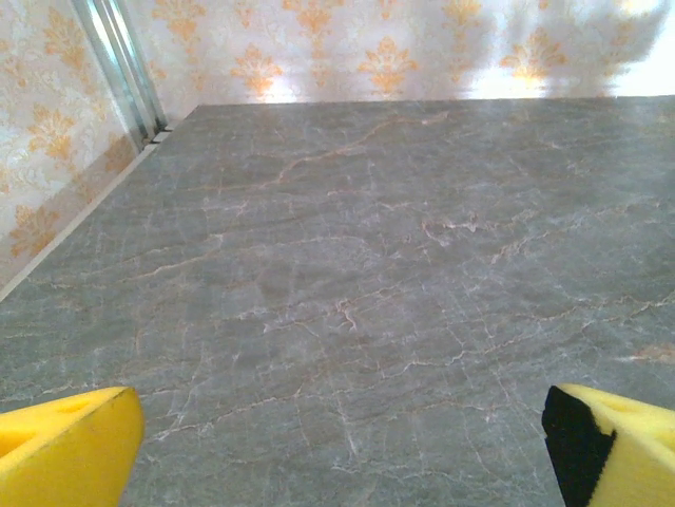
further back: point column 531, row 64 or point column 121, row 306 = Point column 531, row 64
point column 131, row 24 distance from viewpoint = 44.2 centimetres
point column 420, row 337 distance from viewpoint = 21.5 centimetres
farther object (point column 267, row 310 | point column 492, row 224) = Point column 492, row 224
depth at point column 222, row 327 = 23.2 centimetres
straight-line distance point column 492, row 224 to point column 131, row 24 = 42.8 centimetres
